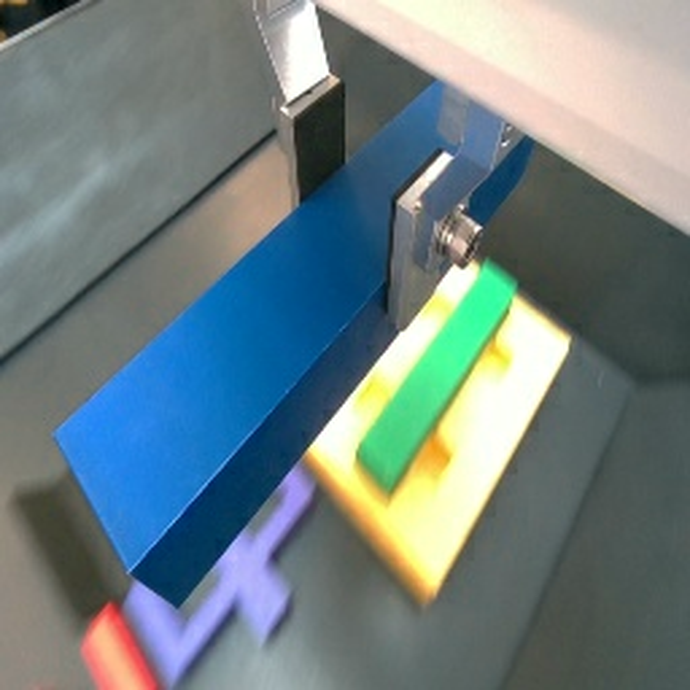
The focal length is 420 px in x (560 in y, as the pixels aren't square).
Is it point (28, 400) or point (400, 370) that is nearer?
point (400, 370)

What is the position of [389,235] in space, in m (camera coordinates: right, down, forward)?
(0.014, -0.022, 0.115)

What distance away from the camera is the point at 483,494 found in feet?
1.16

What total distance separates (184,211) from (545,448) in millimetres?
494

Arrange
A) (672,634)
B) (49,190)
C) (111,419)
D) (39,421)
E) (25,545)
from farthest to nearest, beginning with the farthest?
(49,190), (39,421), (25,545), (672,634), (111,419)

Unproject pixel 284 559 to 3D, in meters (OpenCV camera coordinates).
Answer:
(-0.049, 0.148, 0.385)

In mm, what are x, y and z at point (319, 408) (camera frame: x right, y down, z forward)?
(-6, 15, 130)

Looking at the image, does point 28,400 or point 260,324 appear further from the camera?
point 28,400

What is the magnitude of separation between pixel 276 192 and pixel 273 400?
507mm

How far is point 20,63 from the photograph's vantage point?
1.543ft

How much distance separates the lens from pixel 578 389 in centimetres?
45.4

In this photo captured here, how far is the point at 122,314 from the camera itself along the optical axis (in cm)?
50.0

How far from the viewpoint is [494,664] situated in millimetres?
349

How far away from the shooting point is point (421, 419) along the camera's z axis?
35.2 cm

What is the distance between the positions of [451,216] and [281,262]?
5.3 centimetres

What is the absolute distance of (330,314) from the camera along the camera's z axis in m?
0.12

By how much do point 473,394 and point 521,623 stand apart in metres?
0.15

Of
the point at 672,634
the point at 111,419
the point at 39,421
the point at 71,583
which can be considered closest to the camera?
the point at 111,419

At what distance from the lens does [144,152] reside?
0.54m

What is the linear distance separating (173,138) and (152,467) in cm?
54.2

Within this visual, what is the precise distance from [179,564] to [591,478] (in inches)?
16.89

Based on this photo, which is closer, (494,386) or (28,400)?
(494,386)

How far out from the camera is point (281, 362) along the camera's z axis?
0.12 metres
